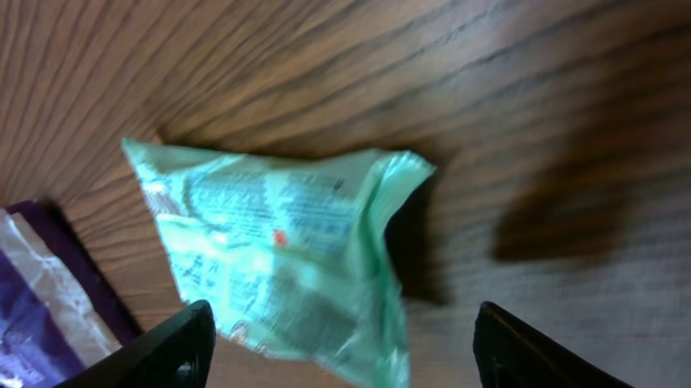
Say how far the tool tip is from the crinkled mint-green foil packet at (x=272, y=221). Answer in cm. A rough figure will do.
4
